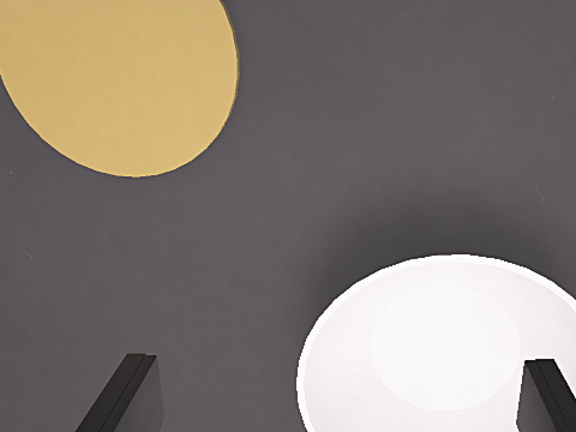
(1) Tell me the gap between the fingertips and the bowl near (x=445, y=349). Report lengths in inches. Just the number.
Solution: 6.6
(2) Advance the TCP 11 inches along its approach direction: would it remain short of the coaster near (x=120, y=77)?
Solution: no
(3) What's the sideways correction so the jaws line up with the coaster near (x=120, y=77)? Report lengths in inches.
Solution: 3.7 left
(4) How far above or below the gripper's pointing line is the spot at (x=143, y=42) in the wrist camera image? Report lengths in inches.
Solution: 2.3 up
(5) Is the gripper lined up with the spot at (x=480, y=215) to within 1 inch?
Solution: no
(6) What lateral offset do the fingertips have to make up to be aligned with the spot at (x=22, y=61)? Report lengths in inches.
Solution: 5.3 left
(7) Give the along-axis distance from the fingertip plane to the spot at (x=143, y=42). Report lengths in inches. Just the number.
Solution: 5.7
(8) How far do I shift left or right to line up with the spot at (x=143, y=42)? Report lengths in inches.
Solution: 3.3 left
